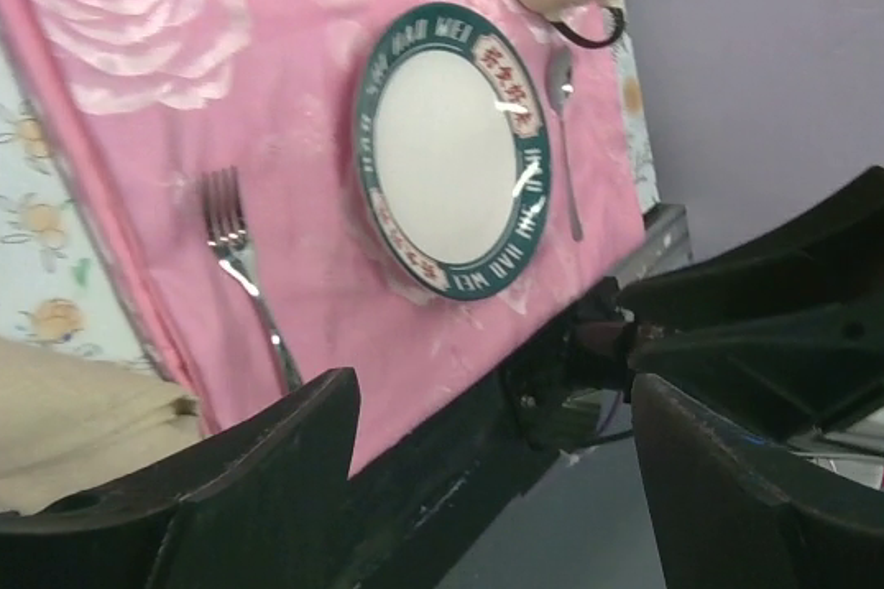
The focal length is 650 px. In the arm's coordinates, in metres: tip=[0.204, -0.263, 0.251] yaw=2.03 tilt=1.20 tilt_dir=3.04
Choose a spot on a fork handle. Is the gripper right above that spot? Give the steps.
Fork handle: at (232, 265)
Spot straight below the gripper: (87, 357)
Error right in the picture ~ 0.065 m
Error up in the picture ~ 0.046 m
Picture right, in the arm's axes = (cos(yaw), sin(yaw)) = (cos(2.03), sin(2.03)) = (-0.443, 0.896)
Picture up, in the arm's axes = (-sin(yaw), cos(yaw)) = (-0.896, -0.443)
Move = error right * picture right + error up * picture up = 0.065 * (-0.443, 0.896) + 0.046 * (-0.896, -0.443) = (-0.070, 0.038) m
Goal = tip + move = (0.204, -0.263) + (-0.070, 0.038) = (0.134, -0.225) m
Distance to move = sqrt((-0.070)**2 + 0.038**2) = 0.080 m
Lined up (within 0.02 m)? 0.080 >= 0.02, so no
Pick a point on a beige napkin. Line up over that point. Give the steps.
Beige napkin: at (74, 425)
Spot straight below the gripper: (87, 357)
Error right in the picture ~ -0.017 m
Error up in the picture ~ -0.025 m
Picture right, in the arm's axes = (cos(yaw), sin(yaw)) = (cos(2.03), sin(2.03)) = (-0.443, 0.896)
Picture up, in the arm's axes = (-sin(yaw), cos(yaw)) = (-0.896, -0.443)
Move = error right * picture right + error up * picture up = -0.017 * (-0.443, 0.896) + (-0.025) * (-0.896, -0.443) = (0.030, -0.004) m
Goal = tip + move = (0.204, -0.263) + (0.030, -0.004) = (0.234, -0.267) m
Distance to move = sqrt(0.030**2 + (-0.004)**2) = 0.030 m
Lined up to begin with (within 0.02 m)? 0.030 >= 0.02, so no
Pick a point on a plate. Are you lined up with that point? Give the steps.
Plate: at (451, 129)
Spot straight below the gripper: (87, 357)
Error right in the picture ~ 0.222 m
Error up in the picture ~ 0.154 m
Picture right, in the arm's axes = (cos(yaw), sin(yaw)) = (cos(2.03), sin(2.03)) = (-0.443, 0.896)
Picture up, in the arm's axes = (-sin(yaw), cos(yaw)) = (-0.896, -0.443)
Move = error right * picture right + error up * picture up = 0.222 * (-0.443, 0.896) + 0.154 * (-0.896, -0.443) = (-0.236, 0.131) m
Goal = tip + move = (0.204, -0.263) + (-0.236, 0.131) = (-0.032, -0.132) m
Distance to move = sqrt((-0.236)**2 + 0.131**2) = 0.270 m
Lined up (within 0.02 m)? 0.270 >= 0.02, so no
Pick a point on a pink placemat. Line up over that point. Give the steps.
Pink placemat: at (191, 40)
Spot straight below the gripper: (87, 357)
Error right in the picture ~ 0.038 m
Error up in the picture ~ 0.154 m
Picture right, in the arm's axes = (cos(yaw), sin(yaw)) = (cos(2.03), sin(2.03)) = (-0.443, 0.896)
Picture up, in the arm's axes = (-sin(yaw), cos(yaw)) = (-0.896, -0.443)
Move = error right * picture right + error up * picture up = 0.038 * (-0.443, 0.896) + 0.154 * (-0.896, -0.443) = (-0.155, -0.034) m
Goal = tip + move = (0.204, -0.263) + (-0.155, -0.034) = (0.049, -0.297) m
Distance to move = sqrt((-0.155)**2 + (-0.034)**2) = 0.159 m
Lined up to begin with (within 0.02 m)? 0.159 >= 0.02, so no
